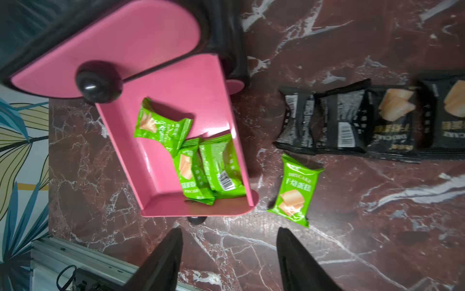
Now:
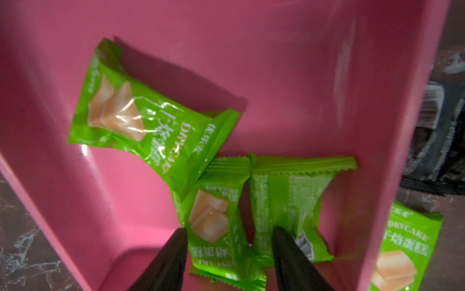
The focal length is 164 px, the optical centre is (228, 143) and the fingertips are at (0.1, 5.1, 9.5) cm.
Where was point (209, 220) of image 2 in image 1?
[186, 168]
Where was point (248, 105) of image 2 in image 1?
[196, 116]
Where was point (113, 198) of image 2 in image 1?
[151, 165]
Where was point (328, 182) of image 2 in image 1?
[226, 144]
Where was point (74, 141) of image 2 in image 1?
[136, 136]
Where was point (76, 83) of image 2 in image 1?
[136, 115]
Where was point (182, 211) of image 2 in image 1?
[176, 165]
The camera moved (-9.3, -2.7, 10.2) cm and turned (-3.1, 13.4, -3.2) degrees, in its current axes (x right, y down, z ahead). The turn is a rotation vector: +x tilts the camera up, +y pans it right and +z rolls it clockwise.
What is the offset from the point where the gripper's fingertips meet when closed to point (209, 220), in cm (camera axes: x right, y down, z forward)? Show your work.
Same point in image 1: (186, 168)
Lens distortion: small
With the camera's turn undone = (186, 168) rotated by (3.1, -13.4, 3.2) degrees = (141, 157)
Shift in x = 141 − 209 = -68 px
Pixels from centre = 141 − 228 = -87 px
Depth = (focal length × move right − pixels from centre × move ahead) ÷ shift = (164 × (-9.3) − (-87) × 10.2) ÷ (-68) = (-1525.2 − (-887.4)) ÷ (-68) = -637.8 ÷ (-68) = 9.4 cm
Right of the camera ≈ -1.1 cm
Down from the camera ≈ 4.2 cm
From the fingertips = (right, down, depth) − fingertips = (-1.1, 4.2, 9.4) − (0.1, 5.1, 9.5) = (-1.2, -0.9, -0.1) cm
Between the fingers? yes
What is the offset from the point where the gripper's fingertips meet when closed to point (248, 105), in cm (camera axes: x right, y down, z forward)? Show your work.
Same point in image 1: (196, 116)
Lens distortion: small
With the camera's turn undone = (196, 116) rotated by (3.1, -13.4, 3.2) degrees = (155, 101)
Shift in x = 155 − 248 = -93 px
Pixels from centre = 155 − 228 = -73 px
Depth = (focal length × move right − pixels from centre × move ahead) ÷ shift = (164 × (-9.3) − (-73) × 10.2) ÷ (-93) = (-1525.2 − (-744.6)) ÷ (-93) = -780.6 ÷ (-93) = 8.4 cm
Right of the camera ≈ 1.0 cm
Down from the camera ≈ -1.8 cm
From the fingertips = (right, down, depth) − fingertips = (1.0, -1.8, 8.4) − (0.1, 5.1, 9.5) = (0.9, -6.9, -1.1) cm
Between the fingers? no
